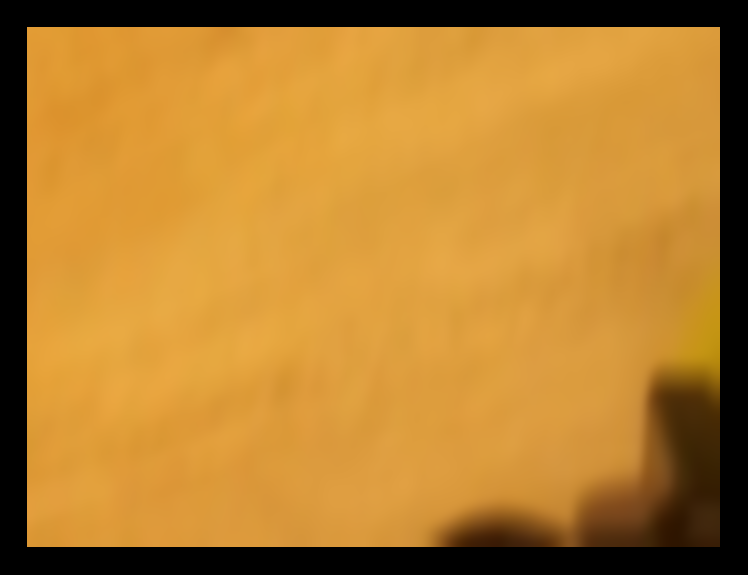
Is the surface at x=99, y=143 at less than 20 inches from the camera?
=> yes
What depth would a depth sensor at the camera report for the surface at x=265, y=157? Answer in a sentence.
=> From where the picture was taken, the surface at x=265, y=157 is about 12.3 inches away.
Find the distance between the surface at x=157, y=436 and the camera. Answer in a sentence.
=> From the viewpoint of this photo, the surface at x=157, y=436 is 13.2 inches away.
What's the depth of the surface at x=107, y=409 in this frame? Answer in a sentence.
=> From the lens, the surface at x=107, y=409 is about 13.2 inches away.
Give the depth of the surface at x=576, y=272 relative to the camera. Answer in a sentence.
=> The camera sees the surface at x=576, y=272 at a depth of 12.1 inches.
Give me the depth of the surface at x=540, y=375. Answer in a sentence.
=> As far as I can tell, the surface at x=540, y=375 is 12.4 inches from the camera.
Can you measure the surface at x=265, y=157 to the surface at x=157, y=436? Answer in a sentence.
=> As the crow flies, the surface at x=265, y=157 to the surface at x=157, y=436 is 3.0 inches.
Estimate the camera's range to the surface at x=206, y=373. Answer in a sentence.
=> The z-distance from the camera to the surface at x=206, y=373 is 12.9 inches.
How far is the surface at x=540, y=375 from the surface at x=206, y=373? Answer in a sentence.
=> Between the surface at x=540, y=375 and the surface at x=206, y=373, the distance is 3.2 inches.
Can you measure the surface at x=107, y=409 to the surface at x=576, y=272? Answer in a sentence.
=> Measured in 3D, the distance from the surface at x=107, y=409 to the surface at x=576, y=272 is 4.8 inches.
